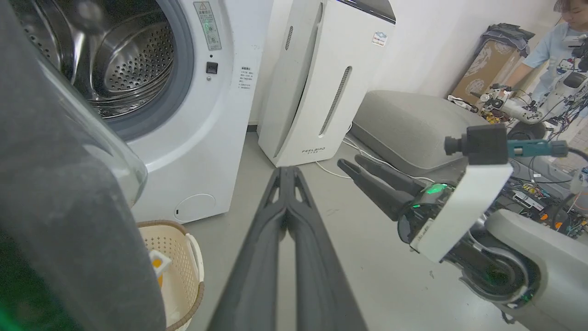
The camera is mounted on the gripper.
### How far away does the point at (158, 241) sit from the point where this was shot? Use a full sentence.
The point at (158, 241) is at a depth of 524 millimetres.

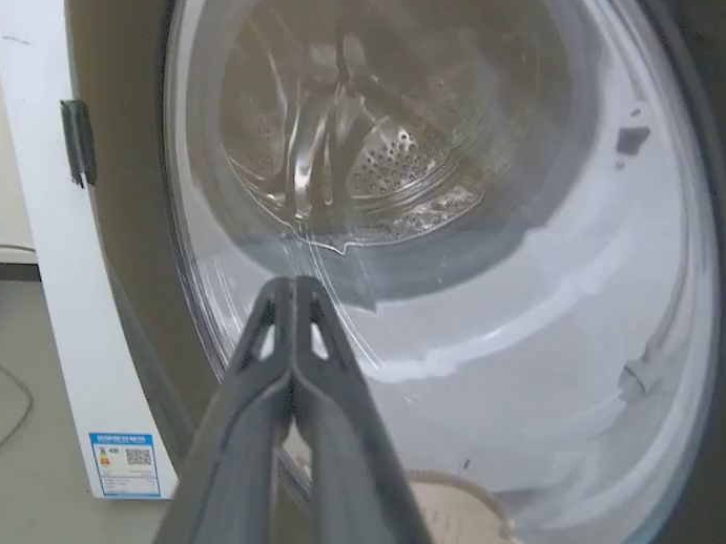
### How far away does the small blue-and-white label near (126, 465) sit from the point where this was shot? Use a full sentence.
The small blue-and-white label near (126, 465) is at a depth of 563 millimetres.

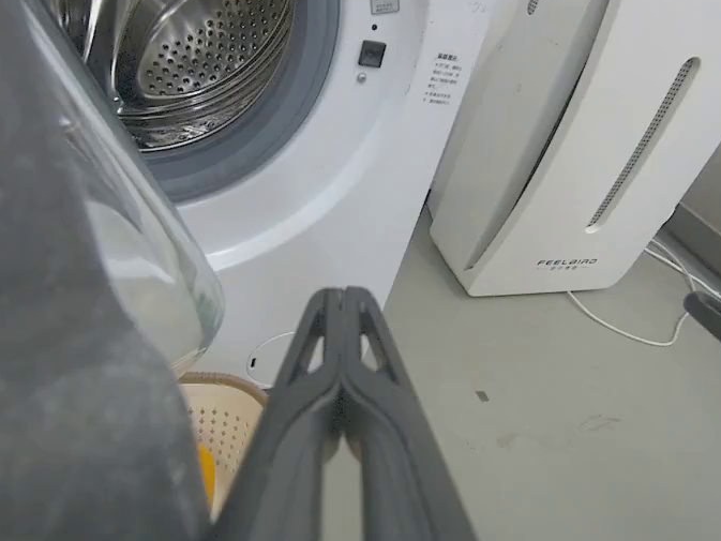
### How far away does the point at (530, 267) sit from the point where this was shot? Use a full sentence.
The point at (530, 267) is at a depth of 995 millimetres.

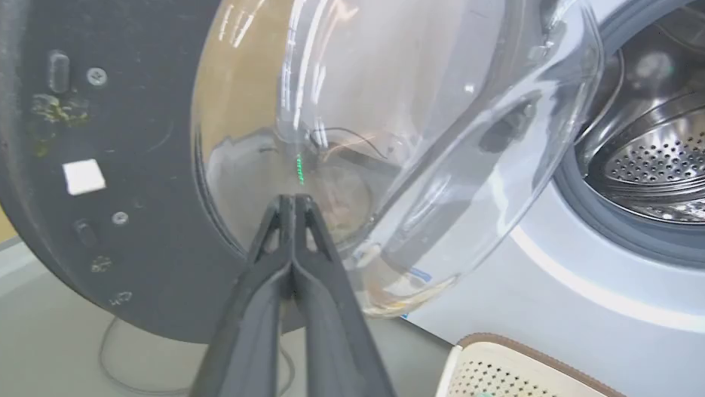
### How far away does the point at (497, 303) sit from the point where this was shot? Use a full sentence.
The point at (497, 303) is at a depth of 601 millimetres.

